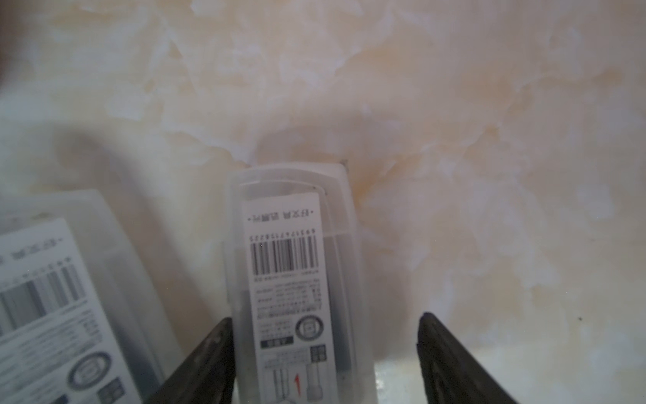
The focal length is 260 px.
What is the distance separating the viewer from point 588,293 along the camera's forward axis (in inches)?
4.52

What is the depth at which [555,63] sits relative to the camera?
0.11 m

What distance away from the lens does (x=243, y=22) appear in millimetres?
93

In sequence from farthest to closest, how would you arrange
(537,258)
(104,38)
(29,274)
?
(537,258)
(104,38)
(29,274)

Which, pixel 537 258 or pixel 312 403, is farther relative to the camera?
pixel 537 258

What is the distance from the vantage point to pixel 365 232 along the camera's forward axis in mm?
103

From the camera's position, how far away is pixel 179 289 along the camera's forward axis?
0.317 feet

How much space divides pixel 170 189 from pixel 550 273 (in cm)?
15.8

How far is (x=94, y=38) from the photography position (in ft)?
0.29

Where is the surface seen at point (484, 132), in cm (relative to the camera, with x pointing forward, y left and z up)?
(10.5, -6.7, 2.7)

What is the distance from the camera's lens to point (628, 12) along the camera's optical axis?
0.11m

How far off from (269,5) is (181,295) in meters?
0.10

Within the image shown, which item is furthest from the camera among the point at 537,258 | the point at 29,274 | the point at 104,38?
the point at 537,258

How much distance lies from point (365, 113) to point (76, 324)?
10.7 centimetres

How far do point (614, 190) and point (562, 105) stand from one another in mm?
44

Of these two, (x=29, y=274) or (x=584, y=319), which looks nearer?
(x=29, y=274)

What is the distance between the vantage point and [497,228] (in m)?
0.11

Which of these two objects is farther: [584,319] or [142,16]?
[584,319]

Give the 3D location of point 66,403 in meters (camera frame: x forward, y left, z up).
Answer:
(0.069, 0.064, -0.047)

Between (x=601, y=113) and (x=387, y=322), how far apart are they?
12.7 cm

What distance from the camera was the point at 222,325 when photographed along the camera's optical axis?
0.09m

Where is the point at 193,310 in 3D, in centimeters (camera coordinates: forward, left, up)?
(9.8, 4.7, -3.6)
